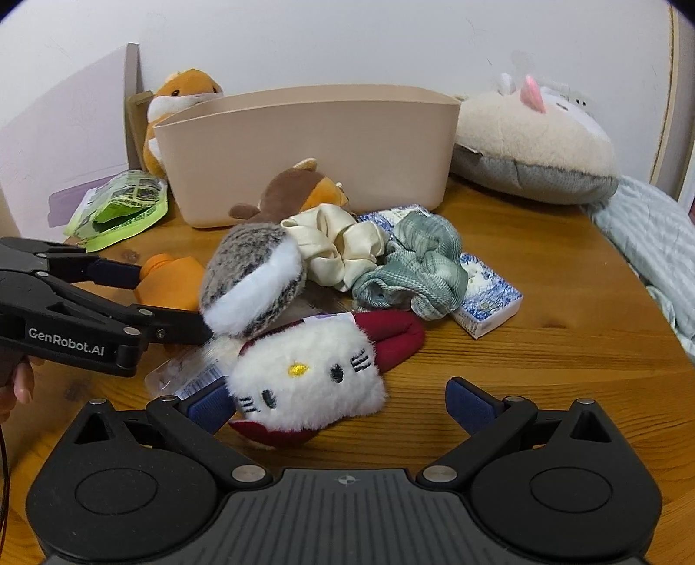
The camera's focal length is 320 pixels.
1. Depth to the big cream plush @ [534, 148], please.
26.6 cm.
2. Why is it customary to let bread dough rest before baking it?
Resting gives the yeast time to produce gas, which makes the dough rise.
3. Depth to the blue-patterned tissue pack @ [487, 300], please.
19.2 cm.
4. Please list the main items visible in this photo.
Plush toys, scrunchies, bin, packets, grippers, wooden table
5. From this vantage point, how far off is the green plaid scrunchie @ [417, 270]?
18.2 cm.
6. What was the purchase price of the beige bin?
The price of the bin cannot be determined from the photo.
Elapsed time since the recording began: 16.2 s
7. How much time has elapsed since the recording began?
16.2 s
8. The grey-and-white furry plush @ [254, 285] — depth?
12.8 cm.
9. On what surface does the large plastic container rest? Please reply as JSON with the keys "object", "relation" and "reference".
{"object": "plastic container", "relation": "on", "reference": "wooden table"}
